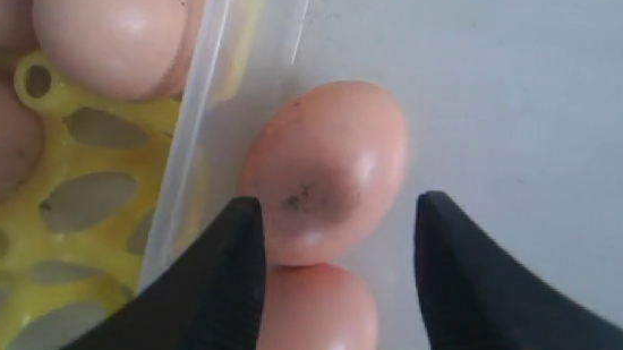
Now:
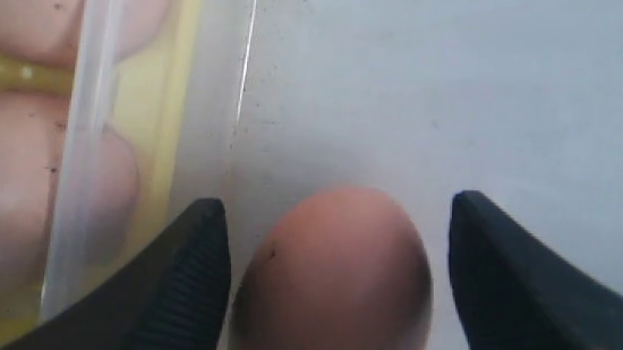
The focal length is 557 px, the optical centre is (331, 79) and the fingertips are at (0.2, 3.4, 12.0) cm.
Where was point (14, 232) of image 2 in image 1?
[149, 48]
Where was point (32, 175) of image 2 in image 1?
[167, 3]
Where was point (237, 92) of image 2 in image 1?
out of view
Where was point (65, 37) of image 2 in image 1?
out of view
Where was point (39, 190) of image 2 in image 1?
[172, 18]
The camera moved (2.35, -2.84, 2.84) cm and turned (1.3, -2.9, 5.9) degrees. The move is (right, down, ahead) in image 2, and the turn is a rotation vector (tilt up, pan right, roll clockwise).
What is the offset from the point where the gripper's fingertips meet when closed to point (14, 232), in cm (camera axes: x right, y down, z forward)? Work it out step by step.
In image 1: (149, 48)
Lens distortion: small
Corrected for the turn = (149, 48) rotated by (-1.3, 2.9, -5.9) degrees = (178, 78)
Shift in x = 178 - 14 = 164 px
Pixels from centre = 178 - 331 = -153 px
Depth = (focal length · move right - pixels from centre · move ahead) / shift = (557 · 2.35 - (-153) · 2.84) / 164 = (1308.95 - (-434.52)) / 164 = 1743.47 / 164 = 10.6 cm
Right of the camera = (x - centre x) · depth / focal length = (14 - 331) · 10.6 / 557 = -6.0 cm
Down from the camera = (y - centre y) · depth / focal length = (232 - 79) · 10.6 / 557 = 2.9 cm
From the fingertips = (right, down, depth) - fingertips = (-6.0, 2.9, 10.6) - (0.2, 3.4, 12.0) = (-6.2, -0.5, -1.4) cm
Would the fingertips close on that exact spot? no
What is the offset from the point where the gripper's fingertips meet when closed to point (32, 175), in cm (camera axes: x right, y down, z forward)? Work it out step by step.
In image 1: (167, 3)
Lens distortion: small
Corrected for the turn = (167, 3) rotated by (-1.3, 2.9, -5.9) degrees = (191, 32)
Shift in x = 191 - 32 = 159 px
Pixels from centre = 191 - 331 = -140 px
Depth = (focal length · move right - pixels from centre · move ahead) / shift = (557 · 2.35 - (-140) · 2.84) / 159 = (1308.95 - (-397.6)) / 159 = 1706.55 / 159 = 10.7 cm
Right of the camera = (x - centre x) · depth / focal length = (32 - 331) · 10.7 / 557 = -5.7 cm
Down from the camera = (y - centre y) · depth / focal length = (175 - 79) · 10.7 / 557 = 1.8 cm
From the fingertips = (right, down, depth) - fingertips = (-5.7, 1.8, 10.7) - (0.2, 3.4, 12.0) = (-5.9, -1.6, -1.3) cm
Would the fingertips close on that exact spot? no
